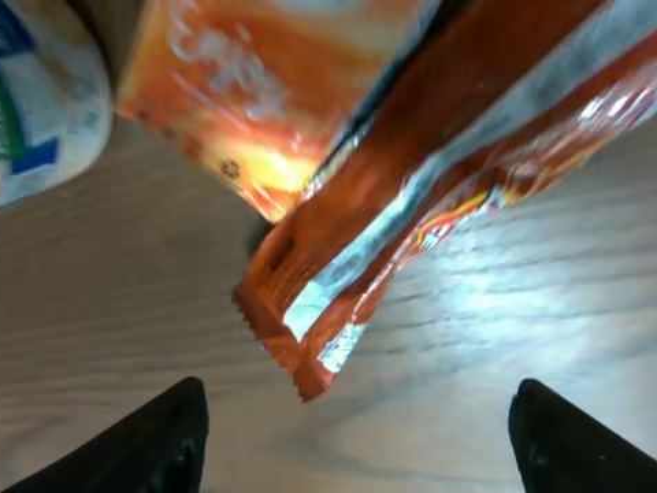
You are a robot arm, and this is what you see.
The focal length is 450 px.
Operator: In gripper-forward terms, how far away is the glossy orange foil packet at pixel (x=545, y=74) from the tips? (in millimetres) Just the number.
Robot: 30
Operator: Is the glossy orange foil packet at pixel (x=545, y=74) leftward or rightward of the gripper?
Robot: right
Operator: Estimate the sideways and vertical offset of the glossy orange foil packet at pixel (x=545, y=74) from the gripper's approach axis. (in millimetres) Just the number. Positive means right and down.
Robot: [41, -64]
